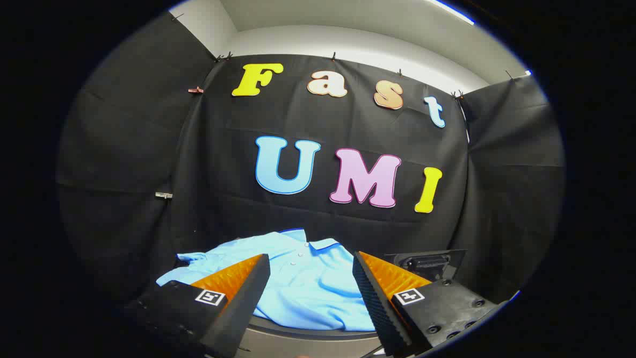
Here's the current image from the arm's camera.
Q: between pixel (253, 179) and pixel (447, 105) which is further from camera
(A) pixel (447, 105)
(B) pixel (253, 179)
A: (A)
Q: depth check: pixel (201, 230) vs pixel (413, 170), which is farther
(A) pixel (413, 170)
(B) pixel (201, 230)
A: (A)
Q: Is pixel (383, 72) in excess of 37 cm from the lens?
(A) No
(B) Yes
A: (B)
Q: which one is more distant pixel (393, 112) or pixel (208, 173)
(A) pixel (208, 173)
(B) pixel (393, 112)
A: (B)
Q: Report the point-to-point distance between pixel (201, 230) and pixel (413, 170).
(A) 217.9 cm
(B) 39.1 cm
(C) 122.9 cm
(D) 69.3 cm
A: (C)
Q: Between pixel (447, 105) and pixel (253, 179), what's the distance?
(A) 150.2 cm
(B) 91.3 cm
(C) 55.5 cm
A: (A)
